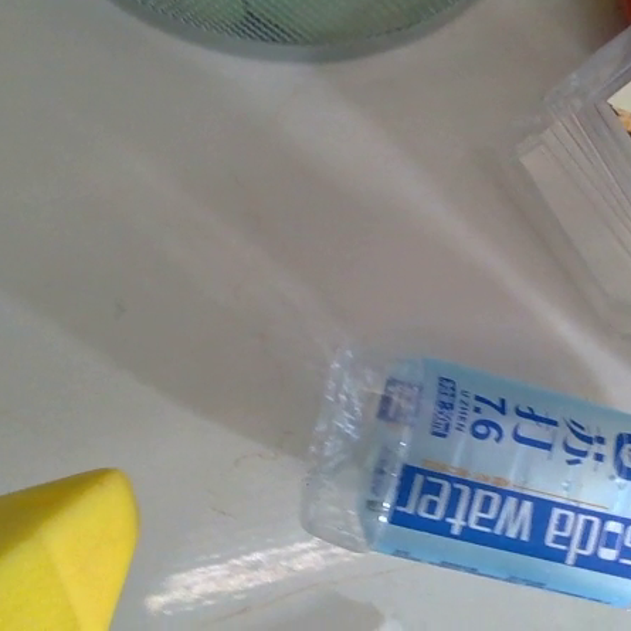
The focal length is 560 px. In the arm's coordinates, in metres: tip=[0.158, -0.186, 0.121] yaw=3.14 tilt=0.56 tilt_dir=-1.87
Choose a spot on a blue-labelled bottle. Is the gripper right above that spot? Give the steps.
Blue-labelled bottle: at (454, 467)
Where the gripper would land: (351, 434)
Error right in the picture ≈ 0.026 m
Error up in the picture ≈ -0.007 m
Picture right, in the arm's axes = (cos(yaw), sin(yaw)) = (cos(3.14), sin(3.14)) = (-1.000, 0.002)
Picture up, in the arm's axes = (-sin(yaw), cos(yaw)) = (-0.002, -1.000)
Move = error right × picture right + error up × picture up = 0.026 × (-1.000, 0.002) + (-0.007) × (-0.002, -1.000) = (-0.026, 0.007) m
Goal = tip + move = (0.158, -0.186) + (-0.026, 0.007) = (0.132, -0.179) m
Length of the move = √((-0.026)² + 0.007²) = 0.027 m
Lined up (within 0.02 m)? 0.027 ≥ 0.02, so no
